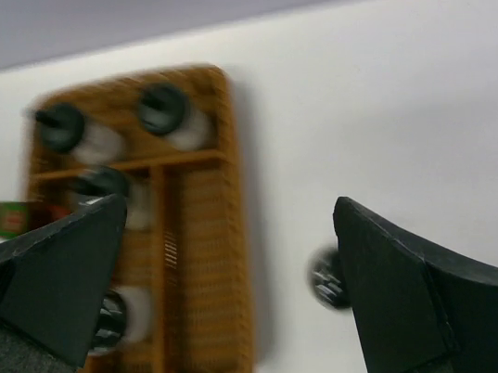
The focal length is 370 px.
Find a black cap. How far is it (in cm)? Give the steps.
Location: (162, 105)
Opposite edges: (147, 130), (174, 87)
Size in the image = sqrt((174 - 147)^2 + (130 - 87)^2) = 51 px
Real size: about 5.8 cm
Distance = focal length * real size / size in the image = 370 * 5.8 / 51 = 42.1 cm
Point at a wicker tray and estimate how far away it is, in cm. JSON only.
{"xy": [189, 258], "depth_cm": 46.4}
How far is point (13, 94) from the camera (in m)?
0.60
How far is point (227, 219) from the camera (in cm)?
47.1
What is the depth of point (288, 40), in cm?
54.2
